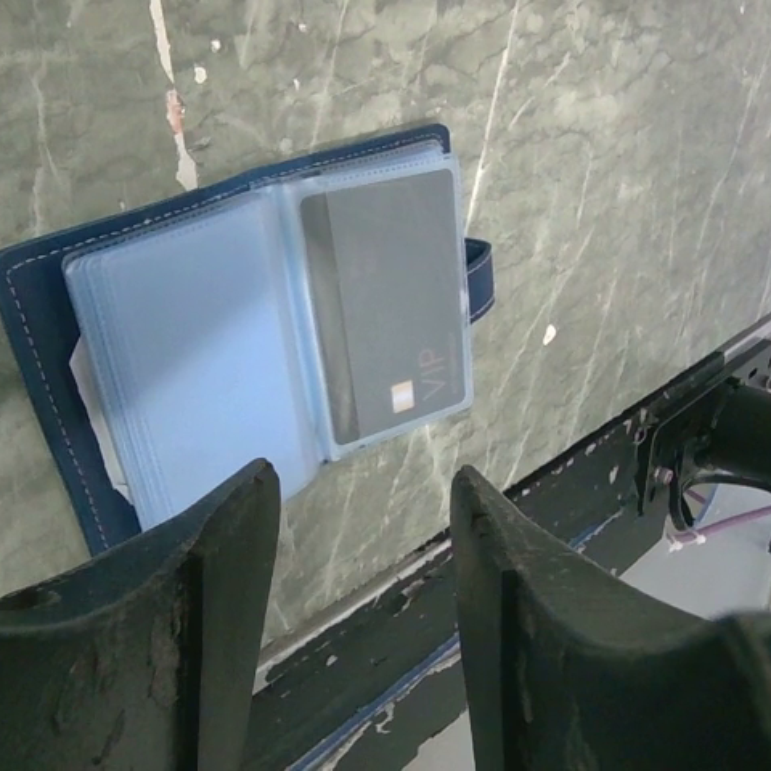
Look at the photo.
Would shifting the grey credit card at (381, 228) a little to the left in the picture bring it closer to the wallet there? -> Yes.
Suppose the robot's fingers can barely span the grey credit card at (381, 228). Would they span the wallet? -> No.
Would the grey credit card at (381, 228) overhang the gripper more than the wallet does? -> No.
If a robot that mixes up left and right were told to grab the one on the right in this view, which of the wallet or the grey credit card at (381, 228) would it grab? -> The wallet.
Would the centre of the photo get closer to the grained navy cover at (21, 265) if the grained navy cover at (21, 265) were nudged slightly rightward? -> Yes.
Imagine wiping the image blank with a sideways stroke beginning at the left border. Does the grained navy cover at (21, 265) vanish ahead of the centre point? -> Yes.
